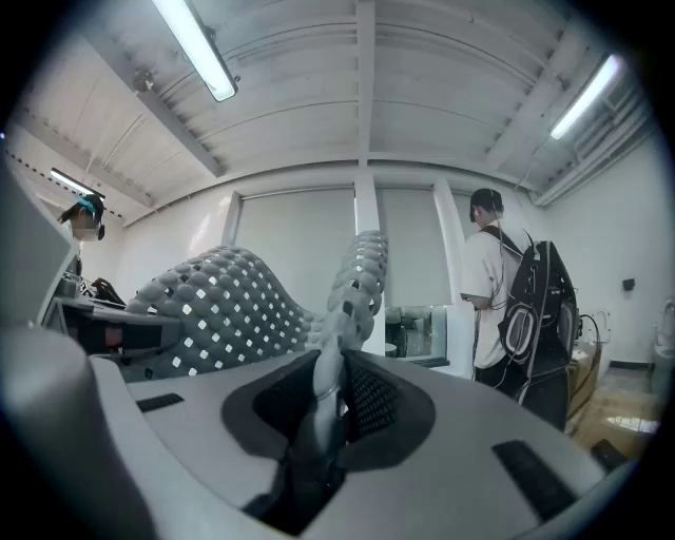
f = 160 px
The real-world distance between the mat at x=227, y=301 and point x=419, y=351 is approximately 192 cm.
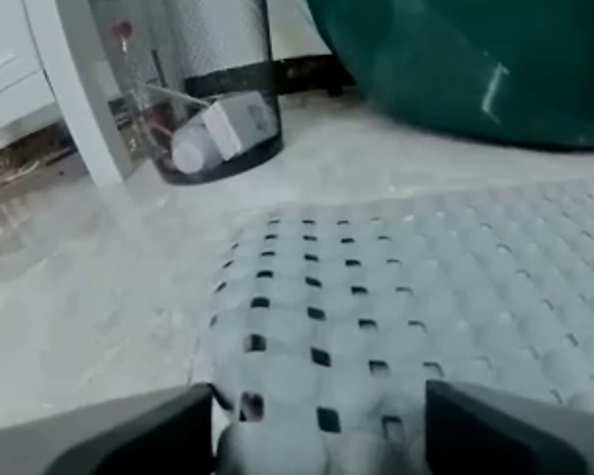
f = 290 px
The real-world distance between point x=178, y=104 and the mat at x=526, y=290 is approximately 40 cm.
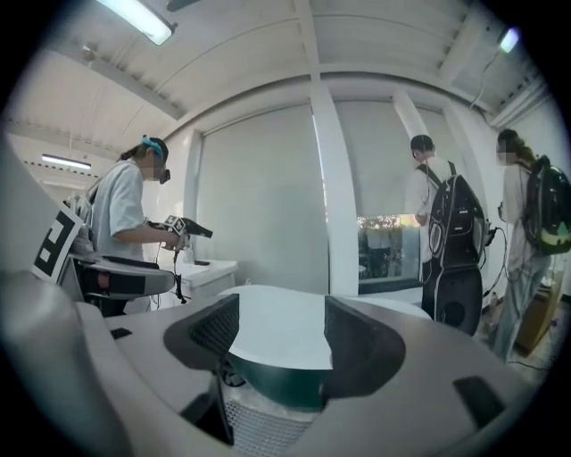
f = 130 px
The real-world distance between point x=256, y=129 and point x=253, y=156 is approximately 37 cm.
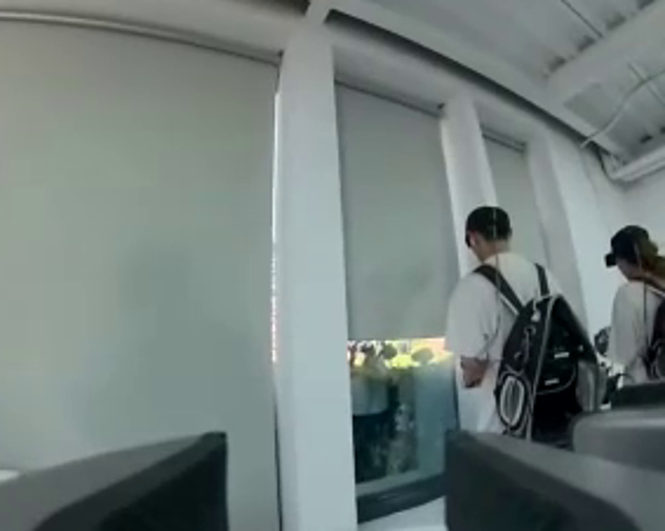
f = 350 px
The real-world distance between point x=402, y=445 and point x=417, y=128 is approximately 170 cm.
